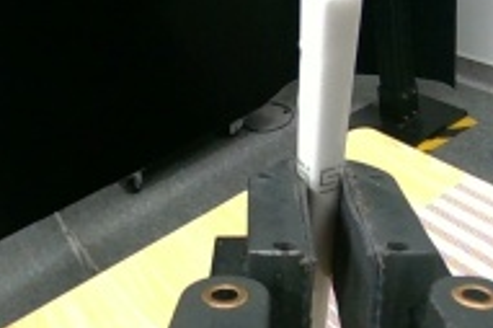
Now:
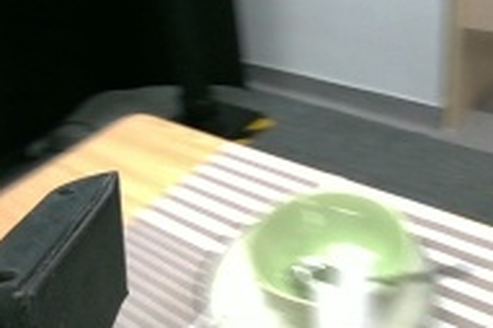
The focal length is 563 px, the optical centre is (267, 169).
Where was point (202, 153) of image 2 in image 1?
[436, 183]
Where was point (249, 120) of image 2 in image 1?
[454, 119]
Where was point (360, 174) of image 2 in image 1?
out of view
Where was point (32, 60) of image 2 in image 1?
[243, 44]
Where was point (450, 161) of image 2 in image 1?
out of view
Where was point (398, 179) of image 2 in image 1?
out of view
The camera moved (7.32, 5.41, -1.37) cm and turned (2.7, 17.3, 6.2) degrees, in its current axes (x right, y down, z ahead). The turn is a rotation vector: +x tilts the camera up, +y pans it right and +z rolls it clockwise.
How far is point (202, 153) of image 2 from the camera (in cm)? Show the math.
Same point in image 1: (436, 183)
Lens distortion: small
Corrected for the turn = (436, 183) rotated by (-2.7, -17.3, -6.2) degrees = (264, 200)
Shift in x = 264 − 202 = 62 px
Pixels from centre = 264 − 267 = -3 px
Depth = (focal length × move right − pixels from centre × move ahead) / shift = (563 × 7.32 − (-3) × (-1.37)) / 62 = (4121.16 − 4.11) / 62 = 4117.05 / 62 = 66.4 cm
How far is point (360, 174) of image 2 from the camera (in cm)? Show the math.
Same point in image 1: out of view, so can't triangulate
Estimated depth ≈ 156.6 cm
